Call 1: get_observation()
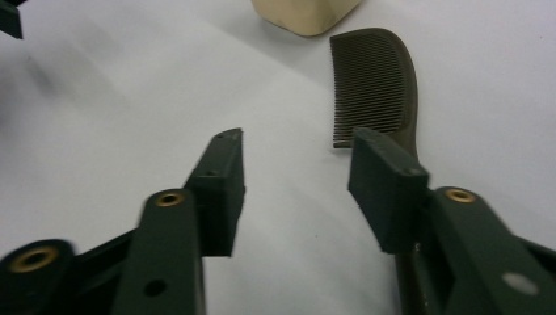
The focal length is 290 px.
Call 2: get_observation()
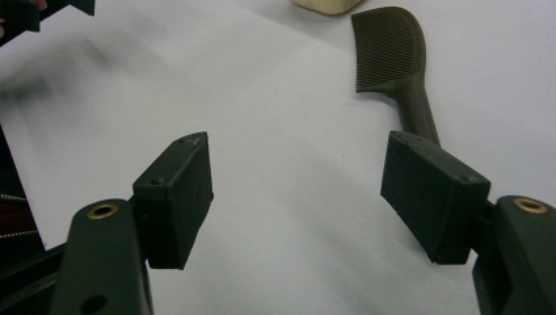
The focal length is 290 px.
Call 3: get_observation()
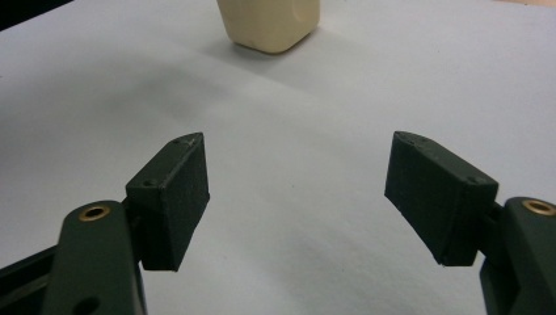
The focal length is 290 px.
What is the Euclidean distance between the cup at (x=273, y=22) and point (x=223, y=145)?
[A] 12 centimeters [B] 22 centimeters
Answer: [A] 12 centimeters
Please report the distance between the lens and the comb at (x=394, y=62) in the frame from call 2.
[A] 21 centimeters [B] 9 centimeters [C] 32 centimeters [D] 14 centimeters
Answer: [A] 21 centimeters
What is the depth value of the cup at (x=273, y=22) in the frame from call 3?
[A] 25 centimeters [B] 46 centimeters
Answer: [A] 25 centimeters
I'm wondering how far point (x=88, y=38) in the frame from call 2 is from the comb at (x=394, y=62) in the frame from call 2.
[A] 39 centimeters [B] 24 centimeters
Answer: [A] 39 centimeters
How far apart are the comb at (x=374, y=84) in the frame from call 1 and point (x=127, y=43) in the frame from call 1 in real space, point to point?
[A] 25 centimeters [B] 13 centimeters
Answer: [A] 25 centimeters
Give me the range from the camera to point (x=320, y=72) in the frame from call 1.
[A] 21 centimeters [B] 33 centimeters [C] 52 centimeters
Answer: [A] 21 centimeters
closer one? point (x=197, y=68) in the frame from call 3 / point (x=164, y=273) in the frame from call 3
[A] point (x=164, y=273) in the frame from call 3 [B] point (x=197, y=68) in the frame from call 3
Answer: [A] point (x=164, y=273) in the frame from call 3
